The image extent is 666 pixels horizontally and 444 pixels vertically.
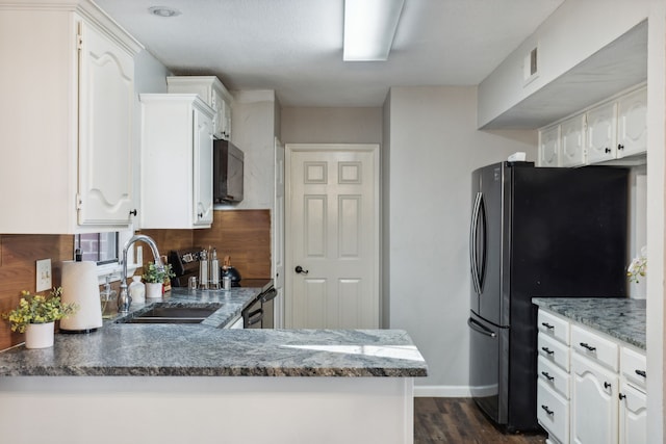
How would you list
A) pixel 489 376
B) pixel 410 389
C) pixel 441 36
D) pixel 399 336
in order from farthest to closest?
1. pixel 489 376
2. pixel 441 36
3. pixel 399 336
4. pixel 410 389

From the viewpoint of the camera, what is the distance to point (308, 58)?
3.79m

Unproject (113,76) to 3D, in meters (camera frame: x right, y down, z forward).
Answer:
(-0.86, -0.57, 2.23)

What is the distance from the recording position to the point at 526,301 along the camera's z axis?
12.1 ft

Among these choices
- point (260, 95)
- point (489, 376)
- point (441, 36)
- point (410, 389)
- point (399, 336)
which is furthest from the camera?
point (260, 95)

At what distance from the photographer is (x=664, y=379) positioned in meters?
1.92

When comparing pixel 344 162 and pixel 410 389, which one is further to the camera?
pixel 344 162

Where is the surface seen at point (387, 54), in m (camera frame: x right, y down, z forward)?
(0.33, -1.00, 3.42)

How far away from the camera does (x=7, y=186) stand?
1.94 m

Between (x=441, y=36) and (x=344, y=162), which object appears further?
(x=344, y=162)

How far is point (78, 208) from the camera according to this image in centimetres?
198

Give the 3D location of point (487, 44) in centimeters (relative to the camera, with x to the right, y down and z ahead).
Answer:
(93, -107, 343)

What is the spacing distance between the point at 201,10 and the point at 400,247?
2.43 m

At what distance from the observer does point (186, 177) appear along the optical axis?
3436 millimetres

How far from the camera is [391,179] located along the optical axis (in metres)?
4.55

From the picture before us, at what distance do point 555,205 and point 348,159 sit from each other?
2.23 m

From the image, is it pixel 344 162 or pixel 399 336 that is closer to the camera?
pixel 399 336

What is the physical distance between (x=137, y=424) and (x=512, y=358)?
2.57 m

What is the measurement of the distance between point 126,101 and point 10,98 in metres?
0.48

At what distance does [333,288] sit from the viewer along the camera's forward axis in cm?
548

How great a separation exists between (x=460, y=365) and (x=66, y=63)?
3.69m

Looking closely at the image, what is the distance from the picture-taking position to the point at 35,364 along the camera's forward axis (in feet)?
6.10

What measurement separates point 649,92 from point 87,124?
1.97 m
